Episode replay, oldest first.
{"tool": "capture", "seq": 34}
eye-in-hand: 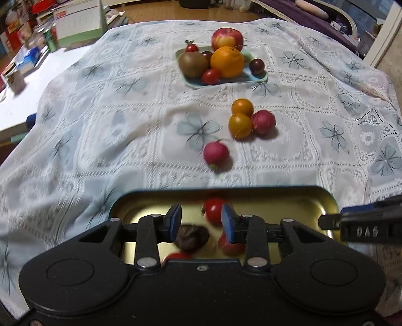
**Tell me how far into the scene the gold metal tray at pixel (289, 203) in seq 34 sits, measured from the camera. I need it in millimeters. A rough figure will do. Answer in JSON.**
{"estimate_mm": 249}

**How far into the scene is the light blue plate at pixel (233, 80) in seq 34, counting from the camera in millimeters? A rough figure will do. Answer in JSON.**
{"estimate_mm": 363}

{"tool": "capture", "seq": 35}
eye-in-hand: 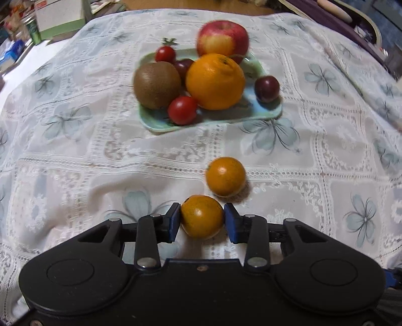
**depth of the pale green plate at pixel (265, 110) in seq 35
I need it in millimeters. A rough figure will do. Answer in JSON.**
{"estimate_mm": 240}

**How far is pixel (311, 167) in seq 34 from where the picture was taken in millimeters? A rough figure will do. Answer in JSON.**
{"estimate_mm": 272}

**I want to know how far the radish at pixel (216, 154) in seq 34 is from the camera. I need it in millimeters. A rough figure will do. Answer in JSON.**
{"estimate_mm": 249}

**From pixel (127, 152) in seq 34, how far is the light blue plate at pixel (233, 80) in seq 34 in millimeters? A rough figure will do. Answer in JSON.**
{"estimate_mm": 260}

